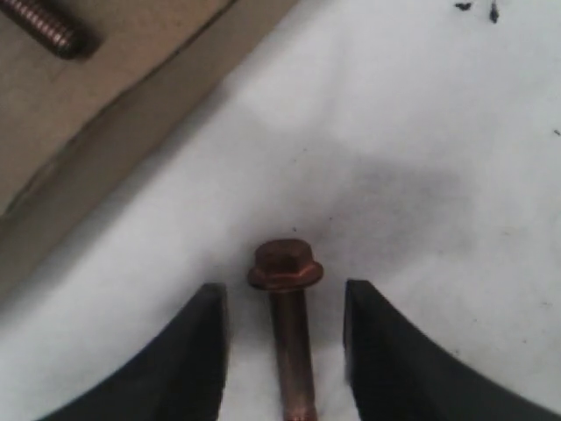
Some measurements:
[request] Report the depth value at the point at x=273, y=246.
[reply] 12.6 centimetres.
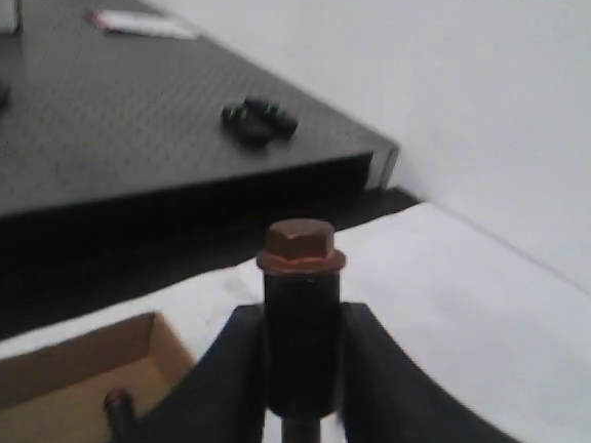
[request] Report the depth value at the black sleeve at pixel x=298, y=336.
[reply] 10.7 centimetres.
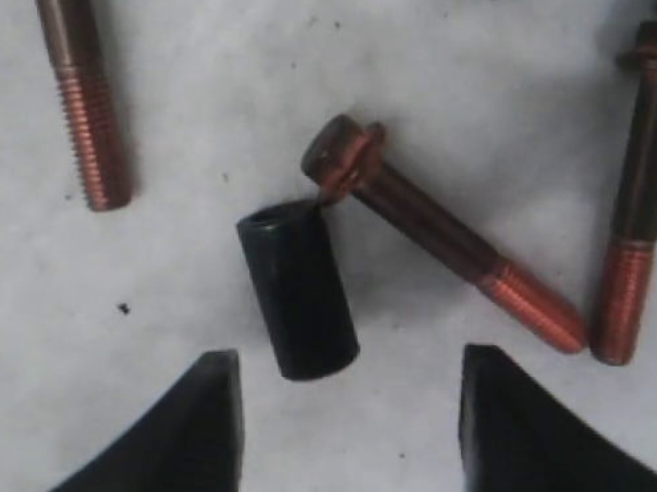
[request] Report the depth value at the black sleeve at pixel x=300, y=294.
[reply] 13.9 centimetres.
